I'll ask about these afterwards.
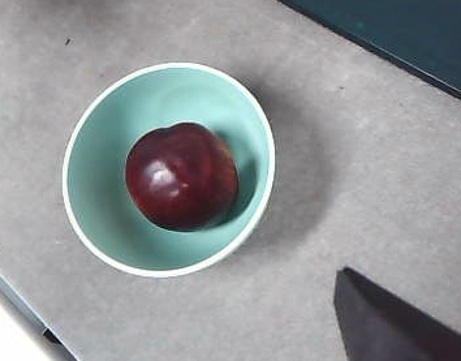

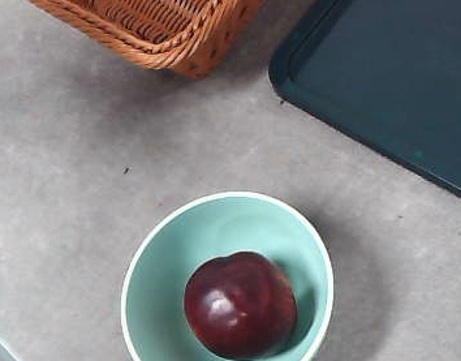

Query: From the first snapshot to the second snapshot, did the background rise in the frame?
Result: no
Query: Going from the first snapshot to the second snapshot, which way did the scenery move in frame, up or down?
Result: down
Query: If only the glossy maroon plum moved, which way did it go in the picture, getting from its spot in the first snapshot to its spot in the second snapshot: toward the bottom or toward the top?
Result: toward the bottom
